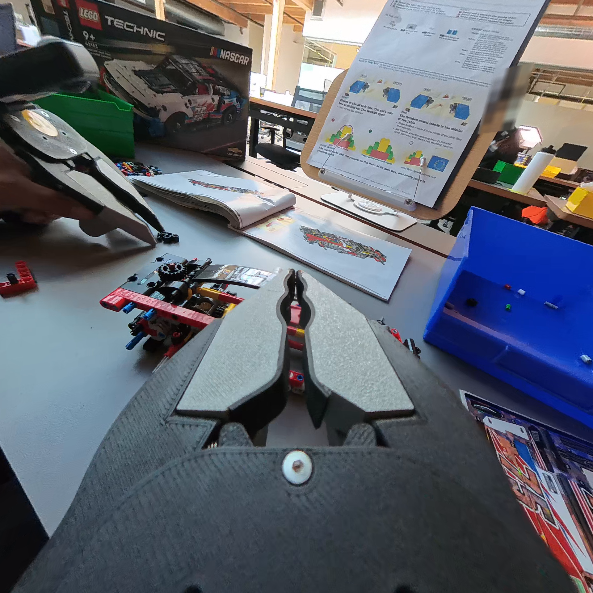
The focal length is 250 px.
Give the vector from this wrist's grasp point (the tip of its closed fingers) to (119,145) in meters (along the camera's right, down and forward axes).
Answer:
(-0.392, -0.320, 0.400)

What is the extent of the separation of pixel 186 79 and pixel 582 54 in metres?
7.160

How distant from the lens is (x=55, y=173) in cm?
23.6

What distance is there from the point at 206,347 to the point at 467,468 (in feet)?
0.248

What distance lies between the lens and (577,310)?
14.63 inches

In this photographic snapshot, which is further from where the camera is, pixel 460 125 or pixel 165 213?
pixel 460 125

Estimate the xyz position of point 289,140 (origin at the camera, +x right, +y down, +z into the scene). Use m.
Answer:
(-0.071, -1.673, 2.665)

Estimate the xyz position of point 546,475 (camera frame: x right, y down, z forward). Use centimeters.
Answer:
(18.6, 13.3, 18.5)

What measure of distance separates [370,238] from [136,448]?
48.2cm

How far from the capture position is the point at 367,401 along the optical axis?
6.7 cm

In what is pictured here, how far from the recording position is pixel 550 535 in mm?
155

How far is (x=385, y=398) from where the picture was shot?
0.067 m

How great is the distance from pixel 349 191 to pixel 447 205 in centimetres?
18.8

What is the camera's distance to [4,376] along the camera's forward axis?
6.44 inches

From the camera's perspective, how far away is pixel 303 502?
0.148 ft

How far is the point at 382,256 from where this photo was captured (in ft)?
1.408

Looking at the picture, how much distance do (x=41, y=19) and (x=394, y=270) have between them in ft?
2.903

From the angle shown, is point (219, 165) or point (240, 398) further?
point (219, 165)

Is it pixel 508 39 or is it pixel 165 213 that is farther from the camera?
pixel 508 39

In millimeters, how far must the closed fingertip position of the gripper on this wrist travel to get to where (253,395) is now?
95

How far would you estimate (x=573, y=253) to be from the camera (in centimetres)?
37.4

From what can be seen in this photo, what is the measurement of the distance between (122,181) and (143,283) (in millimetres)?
199

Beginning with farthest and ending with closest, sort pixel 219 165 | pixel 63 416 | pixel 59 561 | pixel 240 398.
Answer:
pixel 219 165 → pixel 63 416 → pixel 240 398 → pixel 59 561

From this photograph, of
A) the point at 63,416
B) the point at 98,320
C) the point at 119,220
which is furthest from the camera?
the point at 119,220

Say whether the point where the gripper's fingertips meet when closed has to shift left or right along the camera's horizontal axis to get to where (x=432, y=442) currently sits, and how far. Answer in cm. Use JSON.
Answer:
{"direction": "right", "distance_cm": 3.2}

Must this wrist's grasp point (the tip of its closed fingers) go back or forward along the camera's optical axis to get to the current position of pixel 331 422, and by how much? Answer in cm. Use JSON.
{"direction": "back", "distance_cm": 8.0}

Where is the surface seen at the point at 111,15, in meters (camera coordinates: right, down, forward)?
(-0.410, -0.620, 0.549)
